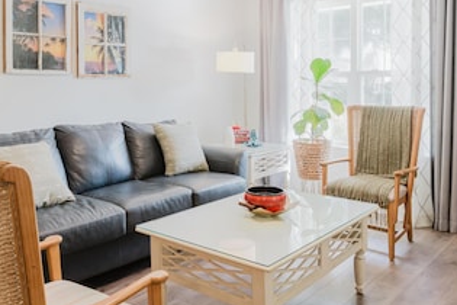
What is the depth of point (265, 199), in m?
2.41
